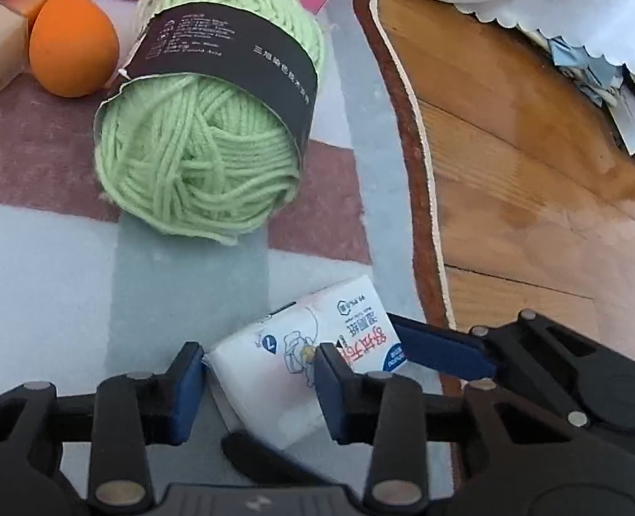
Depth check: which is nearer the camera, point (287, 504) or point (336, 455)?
point (287, 504)
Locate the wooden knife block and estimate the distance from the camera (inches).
I don't see a wooden knife block.
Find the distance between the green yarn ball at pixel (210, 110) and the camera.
roughly 5.0 inches
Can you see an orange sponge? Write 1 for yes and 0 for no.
1
